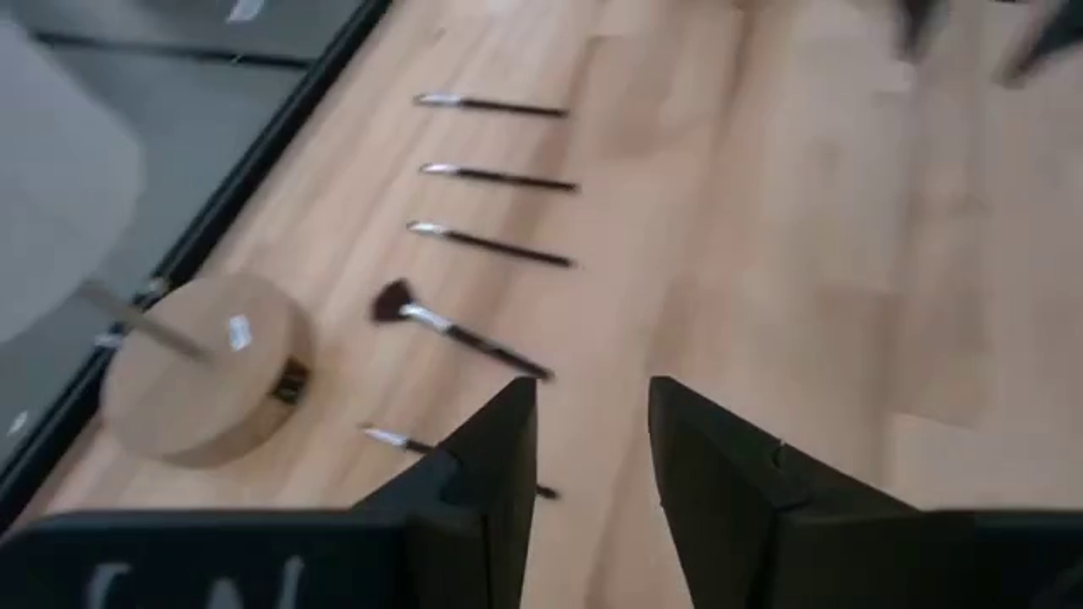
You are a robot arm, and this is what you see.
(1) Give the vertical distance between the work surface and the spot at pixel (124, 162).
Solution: 17.7 centimetres.
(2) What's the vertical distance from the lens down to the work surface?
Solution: 32.5 centimetres.
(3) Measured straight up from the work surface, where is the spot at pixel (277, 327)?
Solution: 3.1 centimetres.
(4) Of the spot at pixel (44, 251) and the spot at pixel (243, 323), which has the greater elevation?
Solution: The spot at pixel (44, 251).
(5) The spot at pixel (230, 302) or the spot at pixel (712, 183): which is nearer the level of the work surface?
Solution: The spot at pixel (712, 183).
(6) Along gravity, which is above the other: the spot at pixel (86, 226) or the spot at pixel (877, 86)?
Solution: The spot at pixel (86, 226).
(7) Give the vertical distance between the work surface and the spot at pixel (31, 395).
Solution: 1.8 centimetres.
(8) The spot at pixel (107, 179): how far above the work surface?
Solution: 18.1 centimetres.
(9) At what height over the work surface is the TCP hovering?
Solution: 22.0 centimetres.
